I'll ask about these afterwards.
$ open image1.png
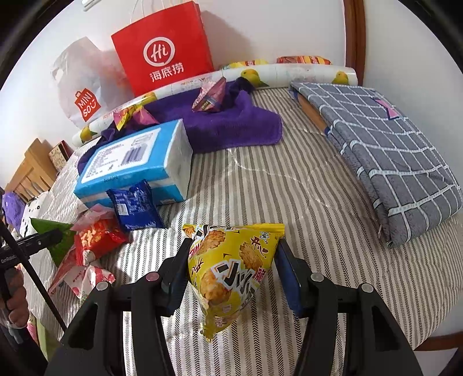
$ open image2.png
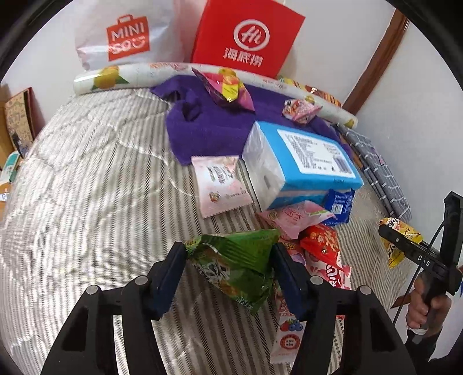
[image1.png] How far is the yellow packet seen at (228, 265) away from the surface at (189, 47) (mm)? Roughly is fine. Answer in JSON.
{"estimate_mm": 470}
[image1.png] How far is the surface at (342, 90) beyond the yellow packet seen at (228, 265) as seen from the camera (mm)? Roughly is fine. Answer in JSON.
{"estimate_mm": 189}
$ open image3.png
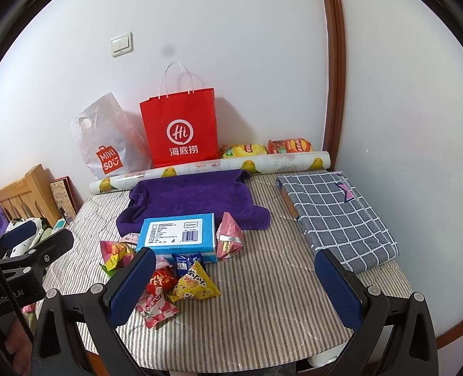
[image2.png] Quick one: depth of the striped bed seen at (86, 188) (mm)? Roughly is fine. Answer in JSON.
{"estimate_mm": 144}
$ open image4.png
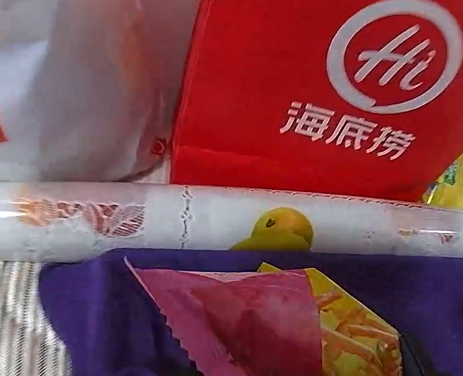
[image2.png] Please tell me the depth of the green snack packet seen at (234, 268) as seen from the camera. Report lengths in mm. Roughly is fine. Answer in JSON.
{"estimate_mm": 104}
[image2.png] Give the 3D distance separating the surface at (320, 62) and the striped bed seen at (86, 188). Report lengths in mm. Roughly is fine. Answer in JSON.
{"estimate_mm": 761}
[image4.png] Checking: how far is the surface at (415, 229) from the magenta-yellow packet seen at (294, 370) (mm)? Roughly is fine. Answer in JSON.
{"estimate_mm": 199}
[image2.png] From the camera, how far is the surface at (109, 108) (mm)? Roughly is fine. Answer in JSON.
{"estimate_mm": 225}
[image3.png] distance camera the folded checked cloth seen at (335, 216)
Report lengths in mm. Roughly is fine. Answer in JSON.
{"estimate_mm": 401}
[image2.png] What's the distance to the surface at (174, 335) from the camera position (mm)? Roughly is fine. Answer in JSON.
{"estimate_mm": 101}
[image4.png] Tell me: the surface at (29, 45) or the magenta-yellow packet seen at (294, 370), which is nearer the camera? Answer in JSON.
{"estimate": "magenta-yellow packet seen at (294, 370)"}
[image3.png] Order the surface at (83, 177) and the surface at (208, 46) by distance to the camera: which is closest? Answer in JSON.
{"estimate": "surface at (208, 46)"}
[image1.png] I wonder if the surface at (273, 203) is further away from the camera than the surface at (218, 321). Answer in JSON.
{"estimate": true}
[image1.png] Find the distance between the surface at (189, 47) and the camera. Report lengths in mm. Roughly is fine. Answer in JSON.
{"estimate_mm": 308}
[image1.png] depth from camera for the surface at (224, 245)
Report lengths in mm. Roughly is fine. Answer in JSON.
{"estimate_mm": 89}
